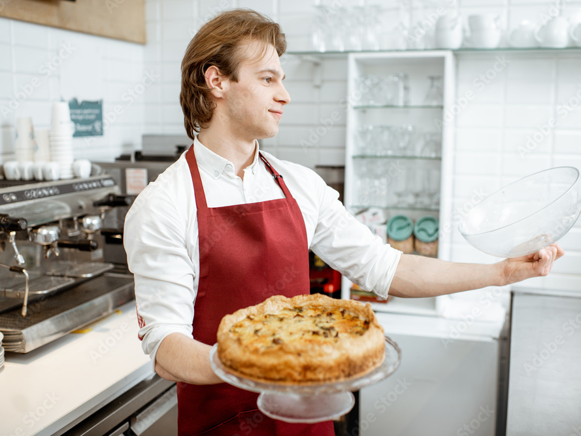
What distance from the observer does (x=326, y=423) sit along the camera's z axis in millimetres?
1676

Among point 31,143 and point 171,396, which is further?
point 31,143

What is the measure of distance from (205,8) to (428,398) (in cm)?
246

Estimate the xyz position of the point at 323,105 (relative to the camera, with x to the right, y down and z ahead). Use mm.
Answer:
(186, -627, 3116)

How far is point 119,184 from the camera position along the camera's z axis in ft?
9.13

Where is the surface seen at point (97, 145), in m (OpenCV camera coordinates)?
(-1.06, -0.40, 3.06)

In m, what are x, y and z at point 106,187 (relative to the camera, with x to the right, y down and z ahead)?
(-0.78, -0.13, 2.37)

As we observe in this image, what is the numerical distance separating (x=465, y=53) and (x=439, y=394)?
1.64m

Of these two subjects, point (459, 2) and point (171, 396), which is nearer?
point (171, 396)

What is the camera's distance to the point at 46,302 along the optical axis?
6.86ft

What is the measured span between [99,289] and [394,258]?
1.26 meters

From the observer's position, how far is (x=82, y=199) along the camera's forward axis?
225cm

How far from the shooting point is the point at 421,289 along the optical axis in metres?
1.61

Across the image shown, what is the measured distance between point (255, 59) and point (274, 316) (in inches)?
27.7

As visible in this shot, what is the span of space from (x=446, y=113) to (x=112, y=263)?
5.64 ft

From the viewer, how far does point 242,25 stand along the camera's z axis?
152 cm

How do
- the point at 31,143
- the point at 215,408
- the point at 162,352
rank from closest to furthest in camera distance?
the point at 162,352, the point at 215,408, the point at 31,143

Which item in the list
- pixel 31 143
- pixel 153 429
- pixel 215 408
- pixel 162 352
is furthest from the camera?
pixel 31 143

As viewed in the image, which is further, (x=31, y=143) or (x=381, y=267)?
(x=31, y=143)

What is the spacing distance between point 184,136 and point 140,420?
1.54 m

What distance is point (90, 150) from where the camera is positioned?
3.01m

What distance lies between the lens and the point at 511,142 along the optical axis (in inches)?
109

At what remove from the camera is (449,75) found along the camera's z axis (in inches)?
103
